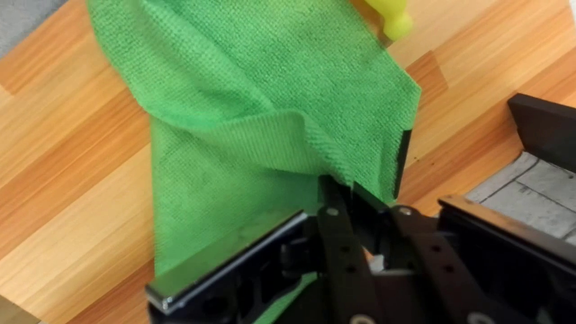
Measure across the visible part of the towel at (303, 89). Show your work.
True size ~ 14.5 cm
Endpoints: (150, 129), (397, 66)
Size in pixels = sqrt((397 - 150)**2 + (129 - 66)**2) = 255 px
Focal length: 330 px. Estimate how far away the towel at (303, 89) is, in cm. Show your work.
Depth = focal length * true size / size in pixels = 330 * 14.5 / 255 = 18.8 cm
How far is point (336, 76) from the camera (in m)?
0.19
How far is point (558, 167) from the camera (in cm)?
21.3
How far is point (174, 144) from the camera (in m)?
0.18
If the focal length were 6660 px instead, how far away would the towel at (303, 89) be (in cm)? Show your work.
Depth = focal length * true size / size in pixels = 6660 * 14.5 / 255 = 378.7 cm
